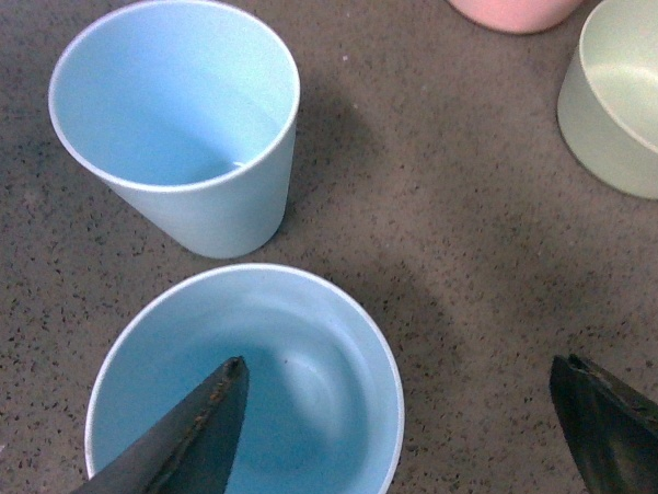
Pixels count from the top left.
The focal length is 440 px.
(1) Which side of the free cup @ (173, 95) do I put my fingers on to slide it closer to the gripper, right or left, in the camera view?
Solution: left
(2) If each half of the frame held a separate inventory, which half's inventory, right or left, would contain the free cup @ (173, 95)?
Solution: left
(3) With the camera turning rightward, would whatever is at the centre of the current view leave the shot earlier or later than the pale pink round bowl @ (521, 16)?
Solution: earlier
